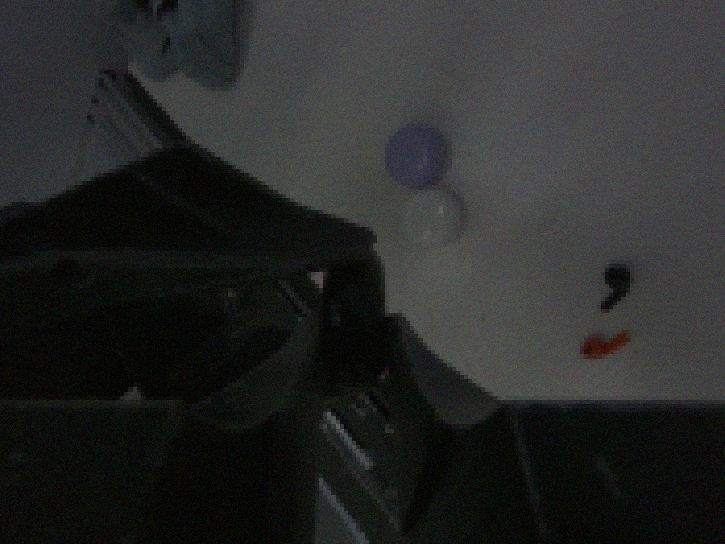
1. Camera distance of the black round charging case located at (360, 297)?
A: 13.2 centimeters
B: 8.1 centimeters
A
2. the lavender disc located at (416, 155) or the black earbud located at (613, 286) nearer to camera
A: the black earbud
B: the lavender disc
A
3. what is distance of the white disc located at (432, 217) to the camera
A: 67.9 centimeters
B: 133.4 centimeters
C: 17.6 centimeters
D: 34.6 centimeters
D
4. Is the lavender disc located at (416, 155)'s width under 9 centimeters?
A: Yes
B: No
A
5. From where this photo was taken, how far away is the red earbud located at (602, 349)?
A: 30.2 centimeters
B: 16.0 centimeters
A
